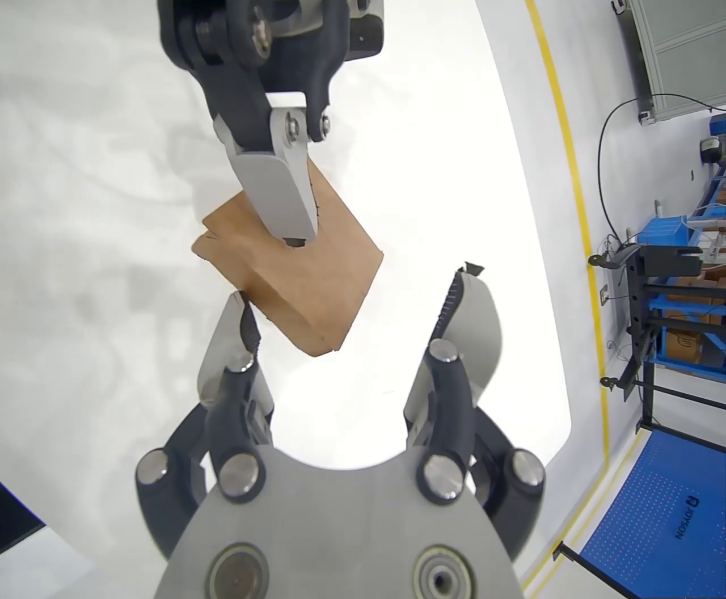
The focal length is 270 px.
Give me the range from the camera to the spot at pixel [222, 444]. Report lengths in cm. Answer: It's about 6.6 centimetres away.
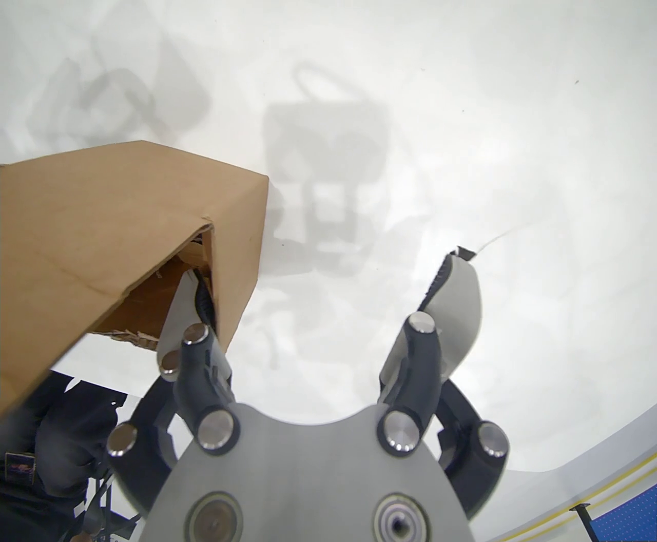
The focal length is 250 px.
Give me the range from the camera to the spot at pixel [475, 186]. Report lengths in cm. Answer: It's about 14.0 centimetres away.
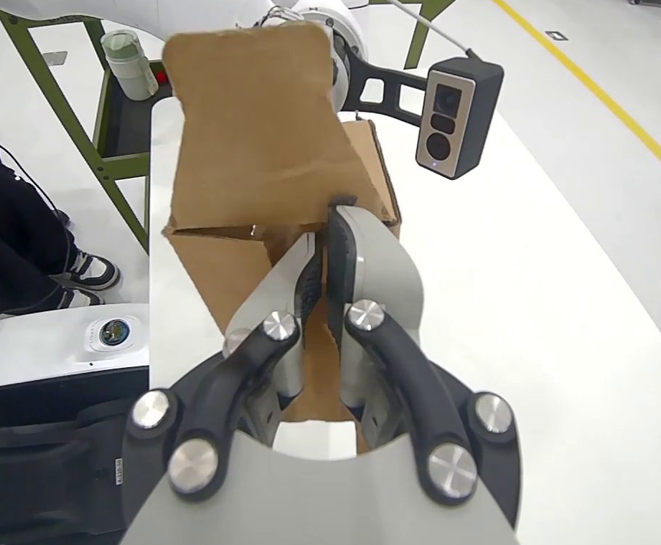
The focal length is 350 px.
Give me the range from the camera to the spot at pixel [562, 408]. Report lengths in cm. Answer: It's about 37.5 centimetres away.
